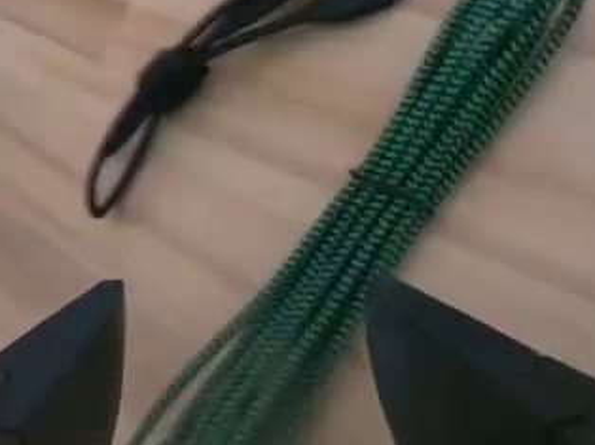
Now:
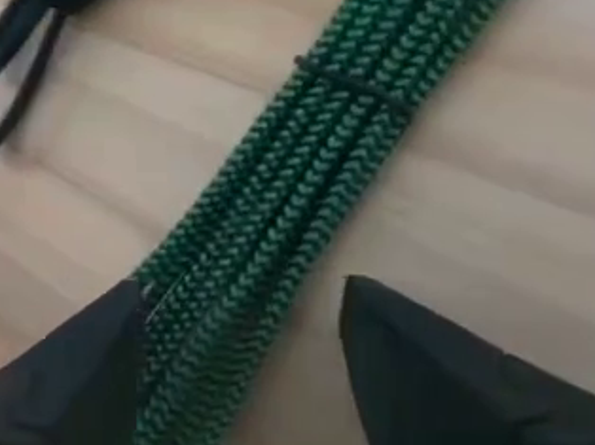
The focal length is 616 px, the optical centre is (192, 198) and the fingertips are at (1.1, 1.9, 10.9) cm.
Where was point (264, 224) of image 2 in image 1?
[327, 287]
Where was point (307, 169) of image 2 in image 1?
[358, 249]
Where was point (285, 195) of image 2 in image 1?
[342, 267]
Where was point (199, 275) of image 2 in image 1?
[281, 321]
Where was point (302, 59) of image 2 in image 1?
[354, 171]
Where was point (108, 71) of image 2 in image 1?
[193, 155]
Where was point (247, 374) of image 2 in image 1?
[312, 390]
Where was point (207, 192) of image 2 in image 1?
[287, 263]
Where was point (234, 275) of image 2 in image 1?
[306, 322]
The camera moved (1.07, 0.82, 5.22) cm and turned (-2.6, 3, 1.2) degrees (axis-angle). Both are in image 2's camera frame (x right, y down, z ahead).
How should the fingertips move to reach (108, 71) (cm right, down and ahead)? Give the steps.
Match in image 1: (193, 155)
Lens distortion: small
With the camera's turn undone = (193, 155) rotated by (2.6, -3, -1.2) degrees = (159, 127)
Parallax in y = 127 - 71 = 56 px
Pixels from centre = 127 - 198 = -71 px
Depth = (focal length * move down - pixels from centre * move ahead) / parallax = (616 * 0.82 - (-71) * 5.22) / 56 = (505.12 - (-370.62)) / 56 = 875.74 / 56 = 15.6 cm
Right of the camera = (x - centre x) * depth / focal length = (108 - 192) * 15.6 / 616 = -2.1 cm
Down from the camera = (y - centre y) * depth / focal length = (71 - 198) * 15.6 / 616 = -3.2 cm
From the fingertips = (right, down, depth) - fingertips = (-2.1, -3.2, 15.6) - (1.1, 1.9, 10.9) = (-3.2, -5.1, 4.7) cm
Is that point where the fingertips would close? no
